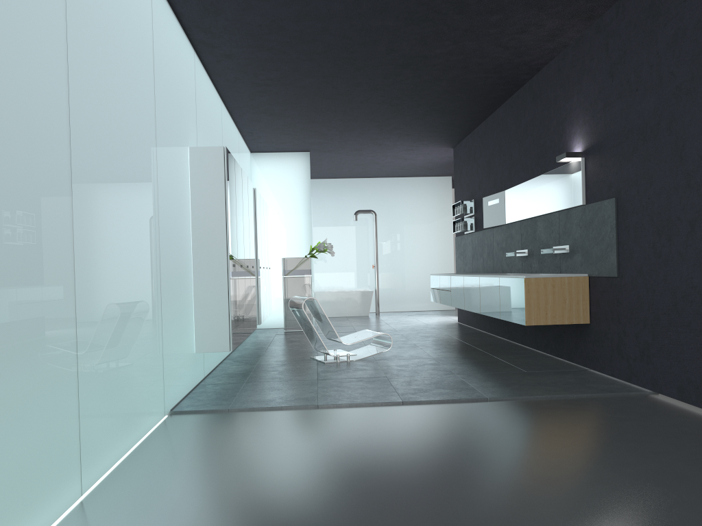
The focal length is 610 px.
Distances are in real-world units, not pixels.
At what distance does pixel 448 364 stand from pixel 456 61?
3.79 metres

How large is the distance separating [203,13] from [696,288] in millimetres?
5154

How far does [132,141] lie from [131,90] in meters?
0.38

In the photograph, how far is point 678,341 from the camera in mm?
5167

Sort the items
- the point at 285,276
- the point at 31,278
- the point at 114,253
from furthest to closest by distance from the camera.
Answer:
the point at 285,276, the point at 114,253, the point at 31,278

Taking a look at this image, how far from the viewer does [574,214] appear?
7101 millimetres

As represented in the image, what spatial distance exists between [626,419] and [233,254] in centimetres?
430

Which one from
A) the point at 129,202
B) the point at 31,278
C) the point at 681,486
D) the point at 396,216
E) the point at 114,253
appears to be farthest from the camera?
the point at 396,216

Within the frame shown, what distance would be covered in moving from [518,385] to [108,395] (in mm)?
3940

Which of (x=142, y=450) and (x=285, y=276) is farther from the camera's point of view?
(x=285, y=276)

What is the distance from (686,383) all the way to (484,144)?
662 centimetres

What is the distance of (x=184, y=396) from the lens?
5955 millimetres

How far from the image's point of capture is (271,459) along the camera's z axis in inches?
156

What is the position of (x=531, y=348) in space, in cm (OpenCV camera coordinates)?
(259, 104, 873)

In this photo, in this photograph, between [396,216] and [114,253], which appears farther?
[396,216]

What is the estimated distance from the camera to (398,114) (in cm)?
1013

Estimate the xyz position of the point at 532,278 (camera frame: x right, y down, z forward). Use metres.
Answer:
(2.02, 0.02, 6.77)

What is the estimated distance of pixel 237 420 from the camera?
502cm

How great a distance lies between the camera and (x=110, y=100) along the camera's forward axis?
4023 mm

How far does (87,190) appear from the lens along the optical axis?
356cm

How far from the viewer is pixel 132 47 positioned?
179 inches

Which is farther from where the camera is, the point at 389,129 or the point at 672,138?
the point at 389,129

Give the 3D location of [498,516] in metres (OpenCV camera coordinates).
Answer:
(0.72, 1.17, 2.96)
